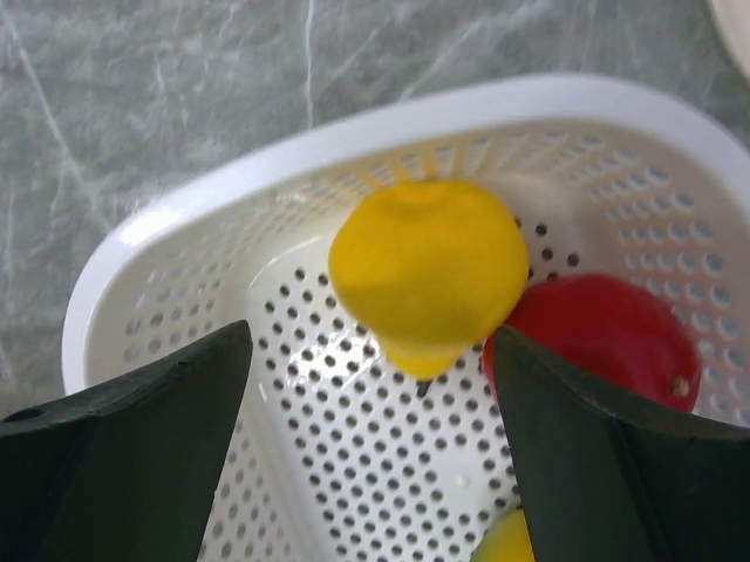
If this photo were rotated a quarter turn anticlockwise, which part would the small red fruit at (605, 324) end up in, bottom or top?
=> top
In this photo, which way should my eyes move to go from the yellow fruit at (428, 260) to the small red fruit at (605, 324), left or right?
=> right
